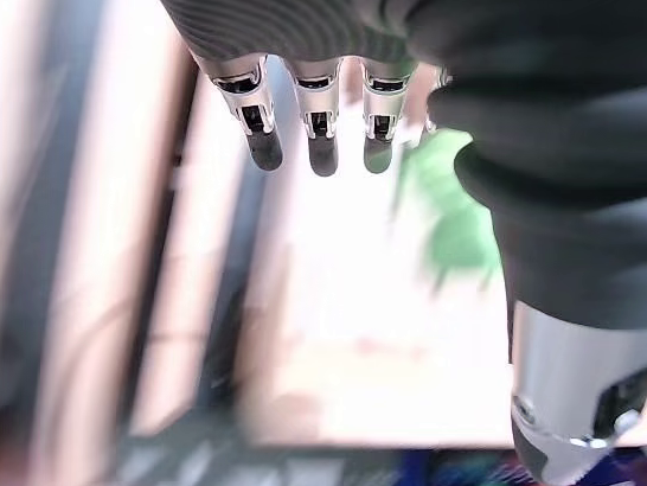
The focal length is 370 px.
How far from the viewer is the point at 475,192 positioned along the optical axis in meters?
0.07

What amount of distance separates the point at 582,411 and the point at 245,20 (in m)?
0.10

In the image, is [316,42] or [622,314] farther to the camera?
[316,42]

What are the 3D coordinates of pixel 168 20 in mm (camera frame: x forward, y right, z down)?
(198, -77, -111)

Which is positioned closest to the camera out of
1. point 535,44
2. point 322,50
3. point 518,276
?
point 535,44

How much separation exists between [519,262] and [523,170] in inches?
0.68

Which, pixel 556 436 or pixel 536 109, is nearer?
pixel 536 109

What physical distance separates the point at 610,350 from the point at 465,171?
0.04 m

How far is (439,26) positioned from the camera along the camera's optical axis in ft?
0.18

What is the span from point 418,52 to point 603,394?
0.229 ft

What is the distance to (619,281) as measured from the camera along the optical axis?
0.05 meters

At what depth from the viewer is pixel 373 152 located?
0.17m

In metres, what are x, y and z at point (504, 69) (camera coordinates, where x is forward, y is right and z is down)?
(0.050, 0.025, -0.024)

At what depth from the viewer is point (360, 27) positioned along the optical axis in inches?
3.06

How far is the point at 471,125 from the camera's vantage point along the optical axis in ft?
0.20

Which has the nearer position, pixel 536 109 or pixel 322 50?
pixel 536 109

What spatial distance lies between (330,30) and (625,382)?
8.8 cm

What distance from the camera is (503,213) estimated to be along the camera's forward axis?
2.42 inches

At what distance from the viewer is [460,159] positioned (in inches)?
2.79

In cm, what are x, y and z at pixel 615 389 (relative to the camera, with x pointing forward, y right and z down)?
(6.3, 5.3, 2.7)

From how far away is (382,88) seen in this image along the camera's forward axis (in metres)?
0.14

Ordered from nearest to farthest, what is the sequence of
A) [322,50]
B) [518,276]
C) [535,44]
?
[535,44] → [518,276] → [322,50]

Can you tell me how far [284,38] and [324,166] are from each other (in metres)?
0.09
